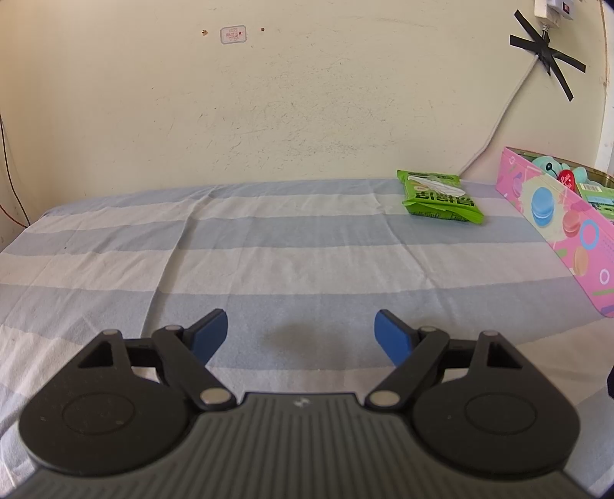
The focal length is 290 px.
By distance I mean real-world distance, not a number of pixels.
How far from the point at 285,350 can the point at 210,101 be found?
33.4cm

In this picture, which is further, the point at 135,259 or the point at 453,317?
the point at 135,259

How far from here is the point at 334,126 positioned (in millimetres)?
364

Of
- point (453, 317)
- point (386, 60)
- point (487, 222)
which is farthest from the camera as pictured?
point (386, 60)

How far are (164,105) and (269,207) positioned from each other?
22.1 centimetres

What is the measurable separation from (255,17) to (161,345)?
1.241ft

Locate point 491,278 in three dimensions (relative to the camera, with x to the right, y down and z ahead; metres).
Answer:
(0.159, 0.026, 0.199)

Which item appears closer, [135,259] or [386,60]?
[135,259]

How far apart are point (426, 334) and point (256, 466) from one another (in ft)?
0.246

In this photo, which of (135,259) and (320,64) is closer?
(135,259)

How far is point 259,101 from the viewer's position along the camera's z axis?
1.125ft

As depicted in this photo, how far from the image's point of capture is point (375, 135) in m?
0.370

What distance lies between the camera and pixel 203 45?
0.959 ft

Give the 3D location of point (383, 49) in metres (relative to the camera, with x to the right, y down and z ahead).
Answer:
(0.111, -0.259, 0.299)

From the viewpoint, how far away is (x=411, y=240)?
251mm

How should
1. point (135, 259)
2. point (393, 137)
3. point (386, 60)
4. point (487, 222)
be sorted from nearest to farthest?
point (135, 259) < point (487, 222) < point (386, 60) < point (393, 137)

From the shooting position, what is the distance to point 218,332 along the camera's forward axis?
0.389 ft

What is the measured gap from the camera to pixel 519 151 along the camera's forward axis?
0.335 metres

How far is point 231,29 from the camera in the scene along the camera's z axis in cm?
28.3

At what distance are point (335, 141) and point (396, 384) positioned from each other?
363mm

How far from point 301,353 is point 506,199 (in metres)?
0.373

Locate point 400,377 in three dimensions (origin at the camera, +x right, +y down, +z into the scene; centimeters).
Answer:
(2.6, 3.4, 6.6)

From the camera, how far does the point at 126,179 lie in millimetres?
398
